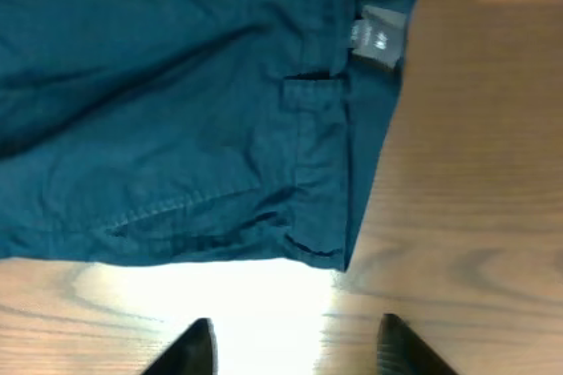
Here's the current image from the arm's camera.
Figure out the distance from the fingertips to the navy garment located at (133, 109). Roughly 0.231 meters
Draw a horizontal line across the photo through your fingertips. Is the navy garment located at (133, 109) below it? No
